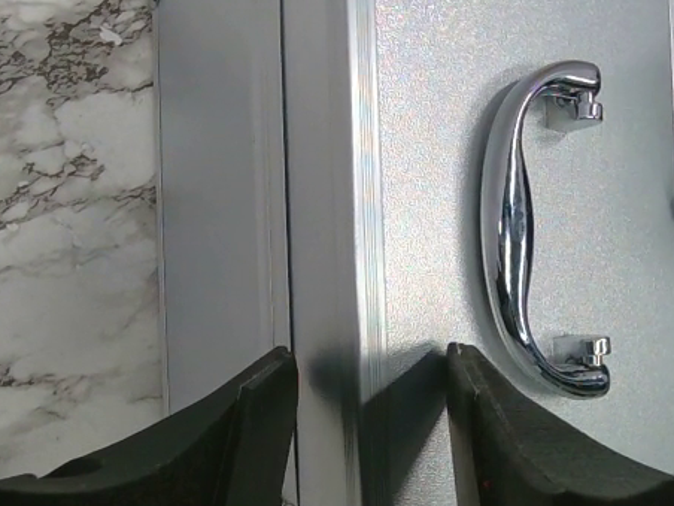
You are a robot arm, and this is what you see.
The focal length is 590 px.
<question>How long would a straight line from the spot at pixel <112, 255> to the medicine kit near <422, 100> be in centimeters?</question>
<answer>16.6 centimeters</answer>
<question>What depth would a depth sensor at the camera report for the medicine kit near <422, 100> in centimeters?</question>
<answer>14.4 centimeters</answer>
<question>The spot at pixel <403, 467> or the spot at pixel <625, 155>, which one's closer?</question>
<answer>The spot at pixel <403, 467></answer>
<question>Give the depth of the spot at pixel <412, 269> relative to the camera. [centimeters]</question>
<answer>13.9 centimeters</answer>
<question>closest to cam between the spot at pixel <158, 450> and the spot at pixel <137, 73>?</question>
<answer>The spot at pixel <158, 450></answer>
